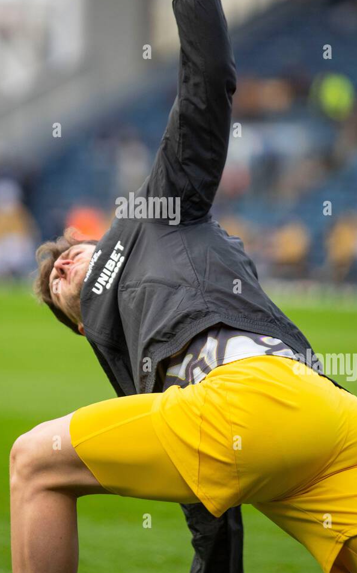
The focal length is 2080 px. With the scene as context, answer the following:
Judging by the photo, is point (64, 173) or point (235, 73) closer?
point (235, 73)

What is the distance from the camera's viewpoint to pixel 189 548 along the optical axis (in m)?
10.6

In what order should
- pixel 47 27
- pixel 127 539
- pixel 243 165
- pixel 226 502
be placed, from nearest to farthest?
pixel 226 502 → pixel 127 539 → pixel 243 165 → pixel 47 27

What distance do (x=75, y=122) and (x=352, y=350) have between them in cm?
3805

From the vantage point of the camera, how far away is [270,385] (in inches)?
240

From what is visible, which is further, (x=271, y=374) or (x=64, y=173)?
(x=64, y=173)

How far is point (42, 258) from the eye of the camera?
8.00 m

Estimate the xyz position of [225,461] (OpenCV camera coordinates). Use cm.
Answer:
(13, 50, 604)

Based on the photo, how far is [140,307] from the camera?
6.65 metres

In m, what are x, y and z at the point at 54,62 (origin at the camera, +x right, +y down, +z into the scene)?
(-3.85, -6.94, 64.49)

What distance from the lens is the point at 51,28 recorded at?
6801cm

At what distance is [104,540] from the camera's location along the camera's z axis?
10.7 meters

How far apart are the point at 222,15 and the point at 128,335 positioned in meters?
1.08

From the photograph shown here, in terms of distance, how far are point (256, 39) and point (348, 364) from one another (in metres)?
40.1

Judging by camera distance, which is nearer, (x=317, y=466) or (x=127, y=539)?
(x=317, y=466)

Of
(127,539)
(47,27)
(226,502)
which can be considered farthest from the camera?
(47,27)

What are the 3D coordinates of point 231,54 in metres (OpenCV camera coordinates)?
(0.17, -0.74, 6.60)

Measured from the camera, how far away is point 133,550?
10368 mm

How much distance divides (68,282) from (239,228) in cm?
4496

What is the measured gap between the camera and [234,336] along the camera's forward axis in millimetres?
6411

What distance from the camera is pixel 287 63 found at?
199 ft

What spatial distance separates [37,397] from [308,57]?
43.1 metres

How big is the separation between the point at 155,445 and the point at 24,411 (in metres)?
11.5
